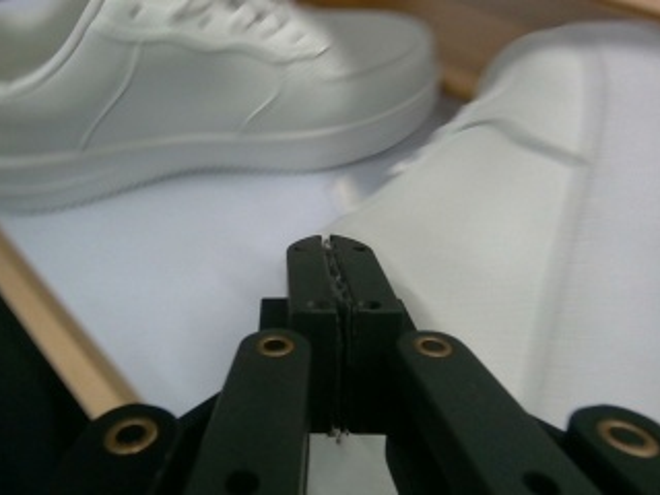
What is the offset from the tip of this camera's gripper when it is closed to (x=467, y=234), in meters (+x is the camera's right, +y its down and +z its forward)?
(0.041, -0.010, 0.022)

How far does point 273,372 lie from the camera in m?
0.06

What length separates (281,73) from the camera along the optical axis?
8.88 inches

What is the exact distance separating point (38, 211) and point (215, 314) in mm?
128

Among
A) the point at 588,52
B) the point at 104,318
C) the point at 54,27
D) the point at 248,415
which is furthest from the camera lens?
the point at 54,27

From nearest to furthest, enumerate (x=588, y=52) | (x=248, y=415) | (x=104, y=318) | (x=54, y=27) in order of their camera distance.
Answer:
(x=248, y=415) < (x=588, y=52) < (x=104, y=318) < (x=54, y=27)

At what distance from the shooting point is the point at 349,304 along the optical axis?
0.08 meters

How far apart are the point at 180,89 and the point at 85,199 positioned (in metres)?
0.09

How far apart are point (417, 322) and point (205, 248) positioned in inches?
6.20

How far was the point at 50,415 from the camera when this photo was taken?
0.636 ft

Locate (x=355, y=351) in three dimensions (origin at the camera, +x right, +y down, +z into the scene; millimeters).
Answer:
(4, 18, 78)

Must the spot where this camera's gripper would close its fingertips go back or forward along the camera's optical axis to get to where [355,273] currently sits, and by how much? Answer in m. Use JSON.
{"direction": "back", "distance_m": 0.020}

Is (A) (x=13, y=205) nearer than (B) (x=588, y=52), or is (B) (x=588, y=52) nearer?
(B) (x=588, y=52)

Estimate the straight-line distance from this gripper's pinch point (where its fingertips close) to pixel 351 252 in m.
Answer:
0.01

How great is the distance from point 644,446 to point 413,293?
0.185 ft

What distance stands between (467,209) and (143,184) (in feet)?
0.63

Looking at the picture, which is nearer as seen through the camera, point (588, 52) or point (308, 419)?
point (308, 419)

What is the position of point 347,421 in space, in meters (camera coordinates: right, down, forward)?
(0.003, 0.030, 0.079)

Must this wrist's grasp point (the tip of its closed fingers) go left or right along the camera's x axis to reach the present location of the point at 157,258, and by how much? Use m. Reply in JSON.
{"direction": "left", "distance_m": 0.088}

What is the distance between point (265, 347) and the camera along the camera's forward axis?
6.9 centimetres

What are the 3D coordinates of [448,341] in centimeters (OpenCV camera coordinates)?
(1.8, 1.5, 7.2)

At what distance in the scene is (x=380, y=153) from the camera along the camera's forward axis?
0.923 ft

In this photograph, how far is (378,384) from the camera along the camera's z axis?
0.08 meters

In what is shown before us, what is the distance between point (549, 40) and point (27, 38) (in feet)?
0.85

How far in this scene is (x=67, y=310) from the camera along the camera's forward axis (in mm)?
207

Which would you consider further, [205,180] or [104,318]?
[205,180]

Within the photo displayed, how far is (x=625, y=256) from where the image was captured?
12.4 cm
